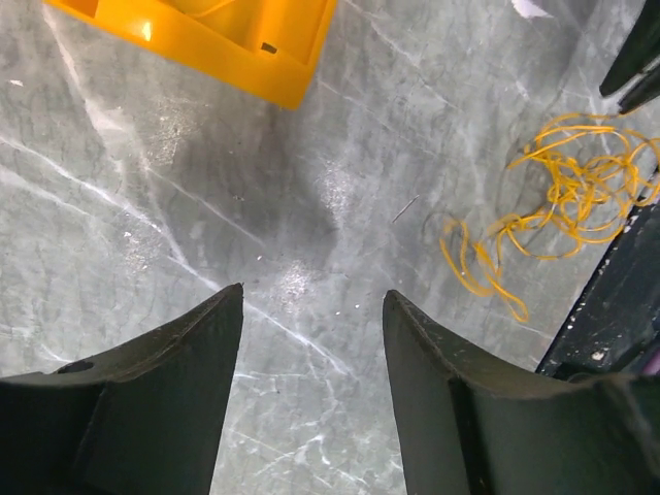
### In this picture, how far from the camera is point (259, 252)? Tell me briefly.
Estimated at 18.9 cm.

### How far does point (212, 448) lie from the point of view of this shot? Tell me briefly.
Looks like 11.7 cm.

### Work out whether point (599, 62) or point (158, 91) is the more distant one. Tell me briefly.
Probably point (599, 62).

